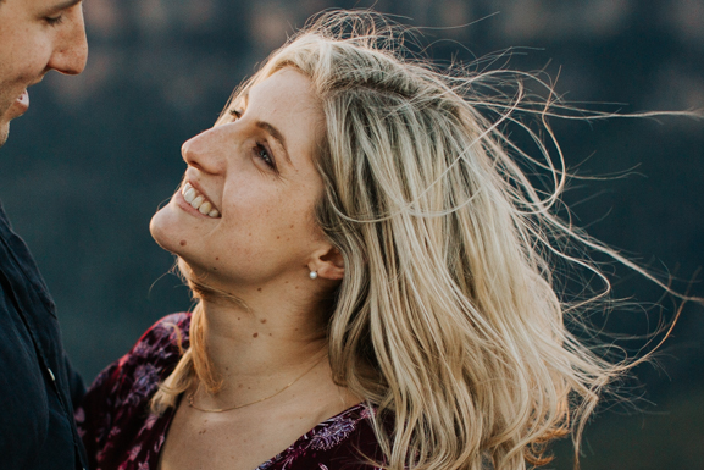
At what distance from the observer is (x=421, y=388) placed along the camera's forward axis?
251 cm

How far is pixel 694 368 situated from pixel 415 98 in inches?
2676

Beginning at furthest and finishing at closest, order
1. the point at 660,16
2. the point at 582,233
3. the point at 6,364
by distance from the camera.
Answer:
the point at 660,16 > the point at 582,233 > the point at 6,364

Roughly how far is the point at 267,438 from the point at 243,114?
73 cm

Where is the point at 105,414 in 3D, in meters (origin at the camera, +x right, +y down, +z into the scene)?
(-0.62, 0.45, 2.95)

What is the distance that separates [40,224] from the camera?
245ft

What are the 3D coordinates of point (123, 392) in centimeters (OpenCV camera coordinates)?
(-57, 39, 293)

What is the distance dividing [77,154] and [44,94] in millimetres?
4247

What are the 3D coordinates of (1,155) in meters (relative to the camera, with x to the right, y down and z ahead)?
(-22.19, -4.99, 75.70)

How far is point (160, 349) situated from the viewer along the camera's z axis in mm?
2972

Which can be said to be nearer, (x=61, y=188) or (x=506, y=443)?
(x=506, y=443)

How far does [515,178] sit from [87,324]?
71002 millimetres

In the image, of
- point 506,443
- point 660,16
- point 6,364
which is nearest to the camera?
point 6,364

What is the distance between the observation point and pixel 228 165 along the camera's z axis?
103 inches

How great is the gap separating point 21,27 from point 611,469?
158ft

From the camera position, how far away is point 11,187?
75.9 meters

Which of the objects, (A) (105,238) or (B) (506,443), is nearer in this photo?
(B) (506,443)

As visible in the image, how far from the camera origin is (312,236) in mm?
2617

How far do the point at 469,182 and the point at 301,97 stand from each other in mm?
411

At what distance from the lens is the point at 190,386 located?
2784 millimetres

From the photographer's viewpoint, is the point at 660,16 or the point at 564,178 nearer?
the point at 564,178

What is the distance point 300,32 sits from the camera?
2.90 metres

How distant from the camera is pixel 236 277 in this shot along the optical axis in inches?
102
